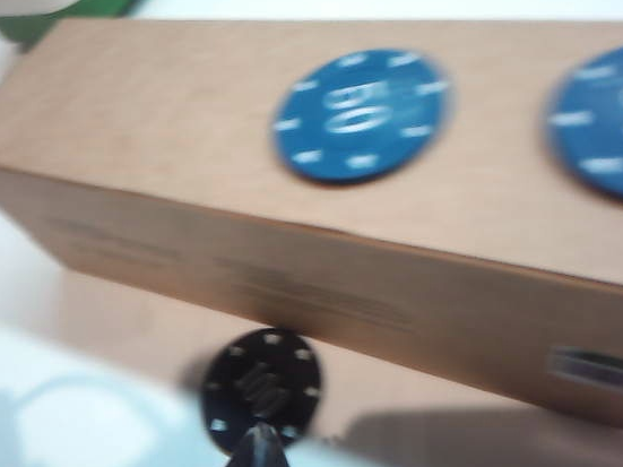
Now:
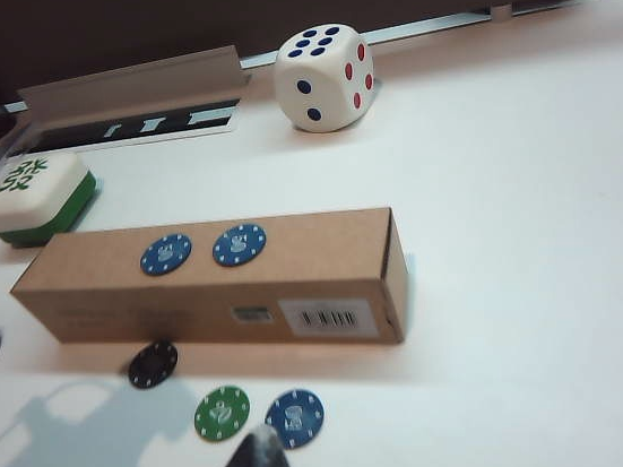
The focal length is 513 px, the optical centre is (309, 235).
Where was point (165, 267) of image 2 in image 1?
[356, 162]
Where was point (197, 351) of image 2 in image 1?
[382, 385]
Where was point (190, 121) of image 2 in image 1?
out of view
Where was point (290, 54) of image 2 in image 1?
out of view
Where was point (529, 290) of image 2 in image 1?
out of view
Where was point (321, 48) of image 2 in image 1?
out of view
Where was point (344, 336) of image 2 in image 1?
out of view
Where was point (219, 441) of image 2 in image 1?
out of view
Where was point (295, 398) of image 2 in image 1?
out of view
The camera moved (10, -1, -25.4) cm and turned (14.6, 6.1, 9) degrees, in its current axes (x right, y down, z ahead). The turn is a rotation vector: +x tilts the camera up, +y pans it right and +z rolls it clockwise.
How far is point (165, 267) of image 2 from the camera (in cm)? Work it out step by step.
Same point in image 1: (356, 162)
Lens distortion: small
With the camera's turn undone = (356, 162) rotated by (-14.6, -6.1, -9) degrees = (299, 291)
Disparity in x = 299 - 165 = 134 px
Pixels from centre = 299 - 309 = -10 px
Depth = (focal length × move right - pixels from centre × move ahead) / disparity = (513 × 10 - (-10) × (-25.4)) / 134 = (5130 - 254) / 134 = 4876 / 134 = 36.4 cm
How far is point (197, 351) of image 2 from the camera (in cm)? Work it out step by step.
Same point in image 1: (382, 385)
Lens distortion: small
With the camera's turn undone = (382, 385) rotated by (-14.6, -6.1, -9) degrees = (368, 527)
Disparity in y = 527 - 351 = 176 px
Pixels from centre = 527 - 235 = 292 px
Depth = (focal length × move down - pixels from centre × move ahead) / disparity = (513 × (-1) - 292 × (-25.4)) / 176 = (-513 - (-7416.8)) / 176 = 6903.8 / 176 = 39.2 cm
